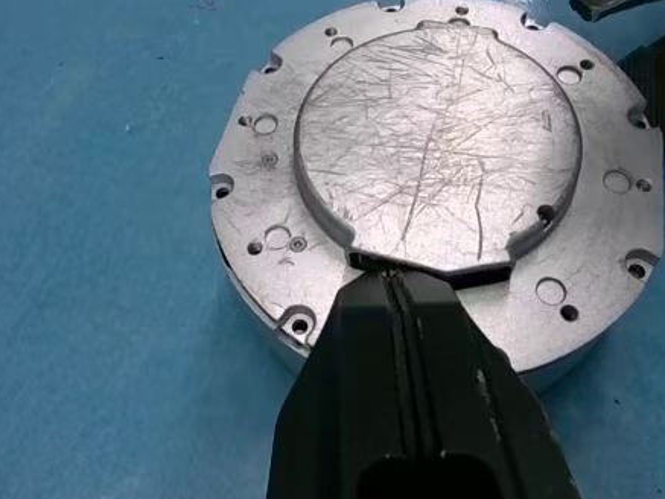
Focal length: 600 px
Question: Where along the depth axis is point 172,168, counting from the camera?
Answer: 6.7 in, roughly.

Question: In three-dimensional space, how far apart are the lid at pixel 435,146 and point 317,157?
Answer: 0.9 in

Question: Can you tell me which is farther away, point 464,163 or point 536,431?
Answer: Point 464,163 is farther.

Question: How much larger is the depth of point 197,419 than that of the lid at pixel 435,146?
Answer: Estimated 0.9 in.

Question: Compute the depth difference, point 136,286 minus point 305,95.
Answer: The gap is 1.0 in.

Question: distance camera point 317,157
Answer: It's 4.5 in away.

Question: How far is it from point 305,95 over to point 172,168?
Answer: About 2.3 in, straight-line.

